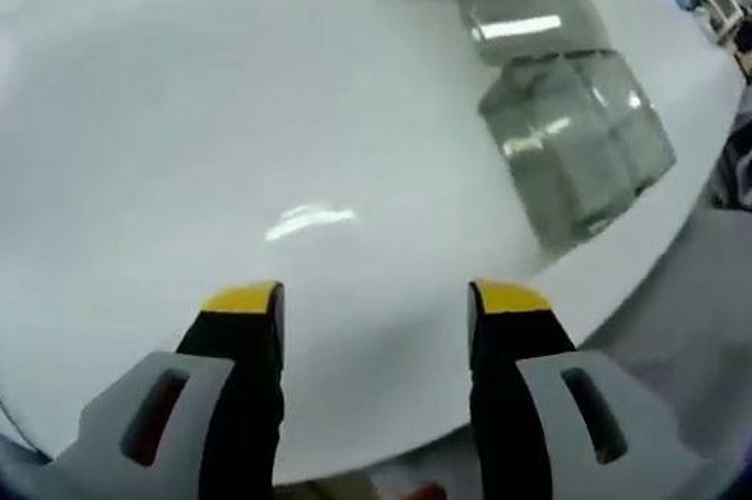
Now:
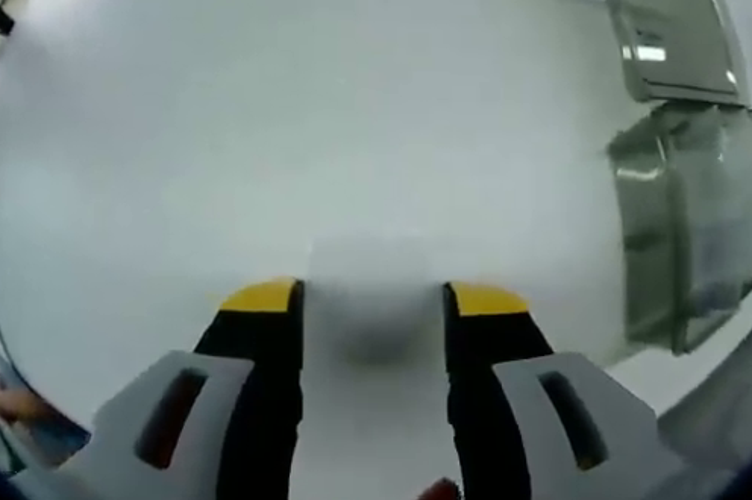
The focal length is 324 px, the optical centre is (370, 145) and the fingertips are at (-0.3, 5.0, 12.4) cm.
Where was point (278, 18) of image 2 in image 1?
[193, 67]
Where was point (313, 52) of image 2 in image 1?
[229, 92]
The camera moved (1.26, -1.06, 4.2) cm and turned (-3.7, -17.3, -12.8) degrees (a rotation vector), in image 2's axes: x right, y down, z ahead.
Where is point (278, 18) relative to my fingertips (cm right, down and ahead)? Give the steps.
In image 1: (193, 67)
Lens distortion: too large to triangulate
Depth ≈ 17.0 cm
Right of the camera ≈ -5.3 cm
Down from the camera ≈ -7.3 cm
From the fingertips = (right, down, depth) - fingertips = (-5.3, -7.3, 17.0) - (-0.3, 5.0, 12.4) = (-5.0, -12.3, 4.6) cm
Would the fingertips close on that exact spot? no
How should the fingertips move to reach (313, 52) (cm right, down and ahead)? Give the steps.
In image 1: (229, 92)
Lens distortion: too large to triangulate
Depth ≈ 16.1 cm
Right of the camera ≈ -3.0 cm
Down from the camera ≈ -4.9 cm
From the fingertips = (right, down, depth) - fingertips = (-3.0, -4.9, 16.1) - (-0.3, 5.0, 12.4) = (-2.7, -9.9, 3.7) cm
Would the fingertips close on that exact spot? no
